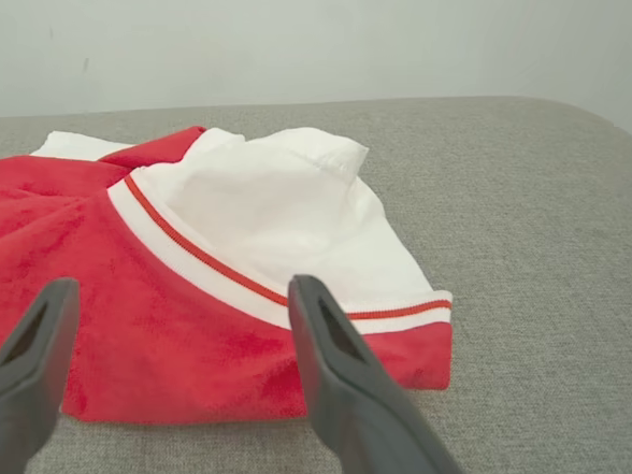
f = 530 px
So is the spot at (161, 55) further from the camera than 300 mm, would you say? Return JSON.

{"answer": true}

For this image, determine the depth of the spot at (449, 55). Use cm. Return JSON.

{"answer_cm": 64.9}

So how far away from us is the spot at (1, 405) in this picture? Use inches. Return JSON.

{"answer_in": 2.7}

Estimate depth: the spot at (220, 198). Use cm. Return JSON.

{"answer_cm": 20.0}

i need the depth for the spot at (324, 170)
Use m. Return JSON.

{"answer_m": 0.216}

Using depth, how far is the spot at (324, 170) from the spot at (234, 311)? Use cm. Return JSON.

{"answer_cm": 6.7}

